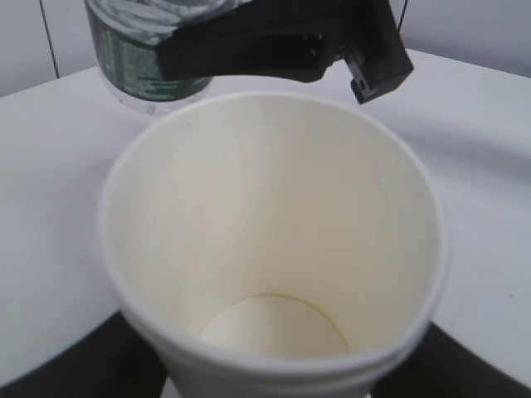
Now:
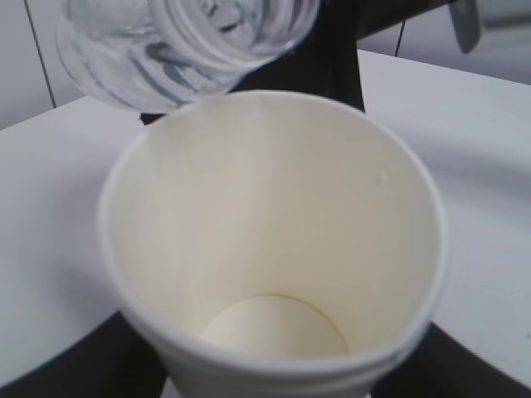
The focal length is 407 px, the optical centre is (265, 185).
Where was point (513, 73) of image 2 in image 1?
[516, 65]
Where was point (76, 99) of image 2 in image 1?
[81, 74]
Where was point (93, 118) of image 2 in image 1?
[98, 93]
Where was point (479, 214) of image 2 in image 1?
[479, 196]
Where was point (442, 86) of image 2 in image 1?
[445, 75]
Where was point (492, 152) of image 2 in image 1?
[493, 140]
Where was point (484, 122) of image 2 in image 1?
[486, 111]
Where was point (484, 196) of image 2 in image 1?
[484, 180]
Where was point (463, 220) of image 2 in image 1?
[463, 202]
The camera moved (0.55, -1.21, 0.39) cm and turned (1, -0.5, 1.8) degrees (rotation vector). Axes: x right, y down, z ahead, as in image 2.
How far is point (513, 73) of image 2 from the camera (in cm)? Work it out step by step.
Match in image 1: (516, 65)
Lens distortion: small
Without the rotation = (516, 65) rotated by (-1, 0.5, -1.8) degrees = (516, 64)
Parallax in y = 64 - 73 = -9 px, too small to triangulate
Depth by eye ~ 57.0 cm
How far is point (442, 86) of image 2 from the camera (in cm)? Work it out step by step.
Match in image 1: (445, 75)
Lens distortion: small
Without the rotation = (445, 75) rotated by (-1, 0.5, -1.8) degrees = (445, 77)
Parallax in y = 77 - 86 = -9 px, too small to triangulate
Depth by eye ~ 51.6 cm
